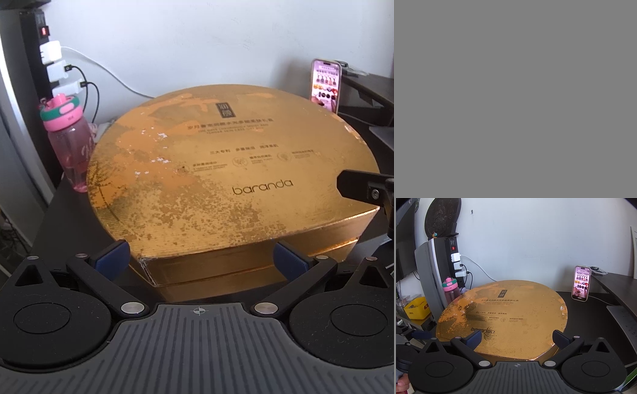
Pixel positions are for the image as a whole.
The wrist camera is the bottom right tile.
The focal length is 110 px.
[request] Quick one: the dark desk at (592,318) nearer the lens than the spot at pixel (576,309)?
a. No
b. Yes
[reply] b. Yes
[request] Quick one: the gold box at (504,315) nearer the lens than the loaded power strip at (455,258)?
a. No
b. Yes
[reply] b. Yes
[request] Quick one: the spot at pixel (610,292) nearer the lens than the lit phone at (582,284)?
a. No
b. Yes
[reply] b. Yes
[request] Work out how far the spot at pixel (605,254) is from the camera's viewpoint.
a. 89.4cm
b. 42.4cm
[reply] b. 42.4cm
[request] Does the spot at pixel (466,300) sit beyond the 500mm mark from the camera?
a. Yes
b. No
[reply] b. No
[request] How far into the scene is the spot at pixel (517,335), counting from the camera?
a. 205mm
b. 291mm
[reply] a. 205mm
